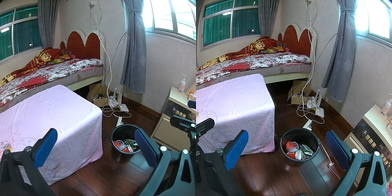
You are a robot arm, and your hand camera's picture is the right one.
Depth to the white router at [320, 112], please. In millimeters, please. 1053
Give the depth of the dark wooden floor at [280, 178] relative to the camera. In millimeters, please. 475
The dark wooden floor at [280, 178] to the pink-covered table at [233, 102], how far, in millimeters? 613
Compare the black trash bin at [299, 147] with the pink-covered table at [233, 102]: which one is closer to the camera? pink-covered table
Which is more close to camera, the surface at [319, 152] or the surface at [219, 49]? surface at [319, 152]
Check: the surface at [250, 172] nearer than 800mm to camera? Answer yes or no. Yes
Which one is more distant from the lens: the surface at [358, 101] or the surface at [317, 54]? surface at [317, 54]
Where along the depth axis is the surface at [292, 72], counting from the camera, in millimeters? 1127
